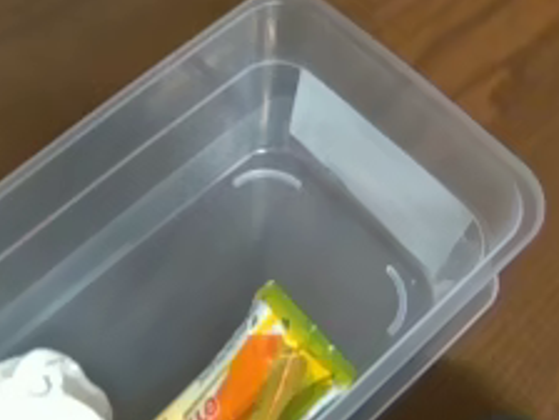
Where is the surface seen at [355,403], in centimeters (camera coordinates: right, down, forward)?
(2.9, 7.7, 32.7)

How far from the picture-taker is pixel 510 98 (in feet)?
1.39

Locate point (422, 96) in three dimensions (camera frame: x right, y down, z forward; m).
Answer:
(0.049, -0.040, 0.298)

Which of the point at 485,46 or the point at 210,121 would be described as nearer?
the point at 210,121

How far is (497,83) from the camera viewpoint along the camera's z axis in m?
0.43

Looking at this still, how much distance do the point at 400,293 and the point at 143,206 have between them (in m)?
0.12

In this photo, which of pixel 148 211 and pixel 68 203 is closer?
pixel 68 203

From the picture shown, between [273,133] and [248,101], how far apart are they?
31mm

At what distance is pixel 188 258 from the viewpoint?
0.37 meters

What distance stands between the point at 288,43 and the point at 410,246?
0.10 m

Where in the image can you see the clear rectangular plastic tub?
[375,176]

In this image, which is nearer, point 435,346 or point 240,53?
point 240,53

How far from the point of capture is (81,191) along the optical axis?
1.010ft

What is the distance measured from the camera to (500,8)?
1.466ft

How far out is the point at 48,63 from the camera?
0.42 m

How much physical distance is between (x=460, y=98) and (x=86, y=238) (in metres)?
0.20

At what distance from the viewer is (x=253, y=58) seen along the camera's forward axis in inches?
12.88

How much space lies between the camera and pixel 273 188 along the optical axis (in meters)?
0.39
